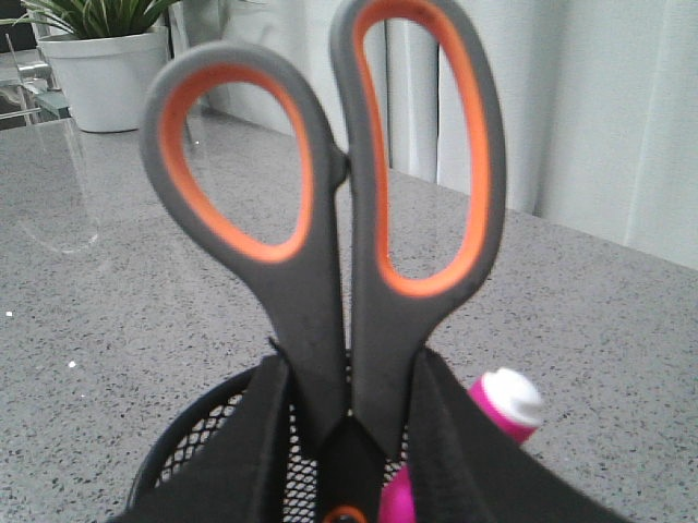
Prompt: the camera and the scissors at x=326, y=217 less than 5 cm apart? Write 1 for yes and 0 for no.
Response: 0

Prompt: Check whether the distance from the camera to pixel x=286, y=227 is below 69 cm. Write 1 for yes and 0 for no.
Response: 1

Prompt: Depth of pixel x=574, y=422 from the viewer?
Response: 25.6 cm

